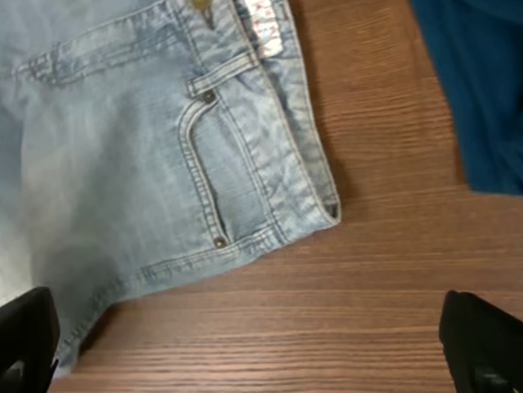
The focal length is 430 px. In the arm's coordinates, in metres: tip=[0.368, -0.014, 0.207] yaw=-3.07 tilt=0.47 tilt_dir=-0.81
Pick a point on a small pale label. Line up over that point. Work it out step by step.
Small pale label: pixel (265, 27)
Spot straight below the gripper: (355, 181)
Offset right in the image: about -0.066 m
Offset up in the image: about 0.109 m
Image right, in the arm's axes = (cos(yaw), sin(yaw)) = (cos(-3.07), sin(-3.07)) = (-0.997, -0.072)
Image up, in the arm's axes = (-sin(yaw), cos(yaw)) = (0.072, -0.997)
Move = offset right * image right + offset up * image up = -0.066 * (-0.997, -0.072) + 0.109 * (0.072, -0.997) = (0.074, -0.104) m
Target = tip + move = (0.368, -0.014) + (0.074, -0.104) = (0.442, -0.118) m
Distance to move = sqrt(0.074^2 + (-0.104)^2) = 0.128 m
Lined up to begin with (within 0.02 m)? 0.128 >= 0.02, so no
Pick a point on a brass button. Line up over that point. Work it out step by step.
Brass button: pixel (198, 0)
Spot straight below the gripper: (355, 181)
Offset right in the image: about -0.120 m
Offset up in the image: about 0.133 m
Image right, in the arm's axes = (cos(yaw), sin(yaw)) = (cos(-3.07), sin(-3.07)) = (-0.997, -0.072)
Image up, in the arm's axes = (-sin(yaw), cos(yaw)) = (0.072, -0.997)
Move = offset right * image right + offset up * image up = -0.120 * (-0.997, -0.072) + 0.133 * (0.072, -0.997) = (0.129, -0.124) m
Target = tip + move = (0.368, -0.014) + (0.129, -0.124) = (0.497, -0.138) m
Distance to move = sqrt(0.129^2 + (-0.124)^2) = 0.179 m
Lined up to begin with (within 0.02 m)? 0.179 >= 0.02, so no
